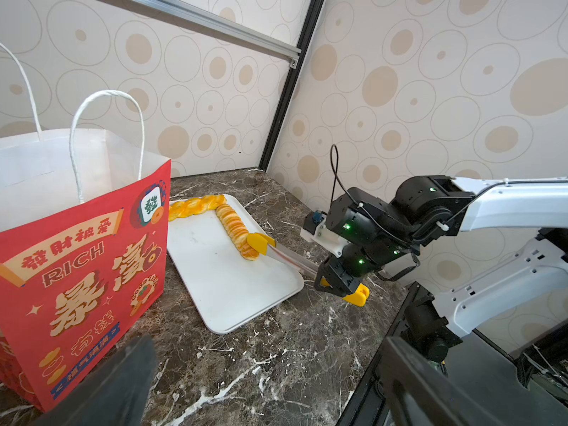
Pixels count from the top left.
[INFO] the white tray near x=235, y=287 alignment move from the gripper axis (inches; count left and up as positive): (2.8, -11.3)
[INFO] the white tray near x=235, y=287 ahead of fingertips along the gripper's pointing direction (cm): 33.7
